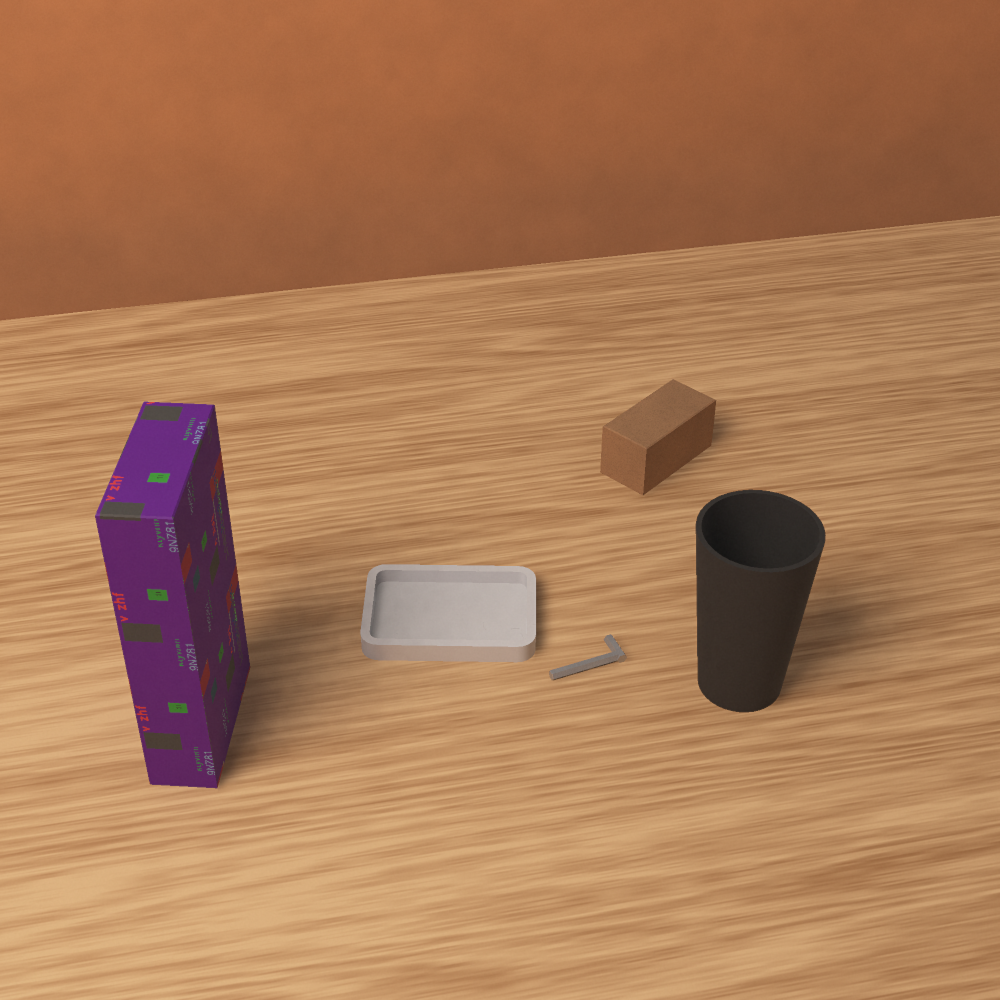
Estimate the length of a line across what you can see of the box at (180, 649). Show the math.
Actual size ≈ 20.7 cm
Opposite edges: (147, 402), (199, 786)
Size in the image = √((199 - 147)² + (786 - 402)²) = 388 px
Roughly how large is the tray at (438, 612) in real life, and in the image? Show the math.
Actual size ≈ 10.1 cm
Opposite edges: (363, 612), (535, 614)
Size in the image = √((535 - 363)² + (614 - 612)²) = 172 px
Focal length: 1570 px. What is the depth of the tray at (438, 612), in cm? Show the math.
Depth = focal length · actual size / size in the image = 1570 · 10.1 / 172 = 92.2 cm
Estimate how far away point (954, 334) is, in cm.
118.6
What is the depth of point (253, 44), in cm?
121.8
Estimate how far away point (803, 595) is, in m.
0.828
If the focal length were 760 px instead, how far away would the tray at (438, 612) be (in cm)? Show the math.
Depth = focal length · actual size / size in the image = 760 · 10.1 / 172 = 44.6 cm
